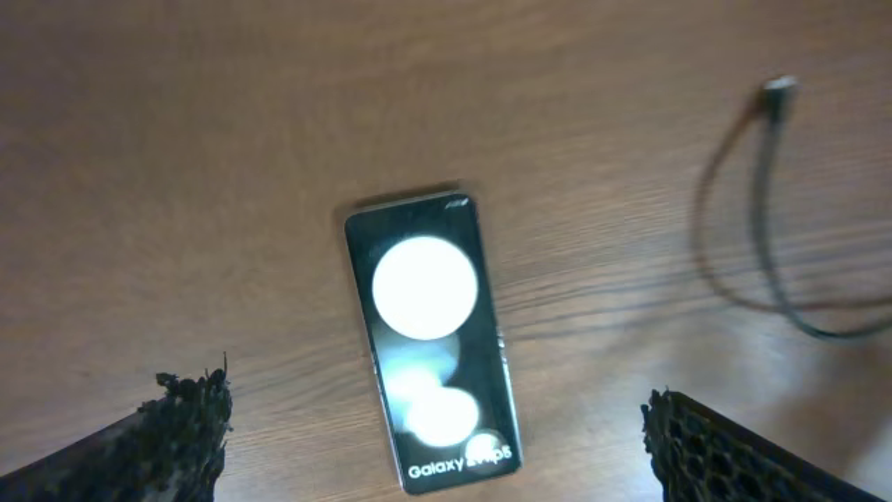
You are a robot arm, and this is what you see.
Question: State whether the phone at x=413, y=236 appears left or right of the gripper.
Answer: left

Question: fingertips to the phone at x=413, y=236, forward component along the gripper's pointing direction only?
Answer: roughly 0.151 meters

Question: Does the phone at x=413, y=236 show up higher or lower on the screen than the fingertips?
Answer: higher

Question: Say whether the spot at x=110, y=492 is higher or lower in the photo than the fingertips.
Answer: lower

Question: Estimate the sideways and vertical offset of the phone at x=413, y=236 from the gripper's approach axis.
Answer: left: 0.018 meters, down: 0.027 meters

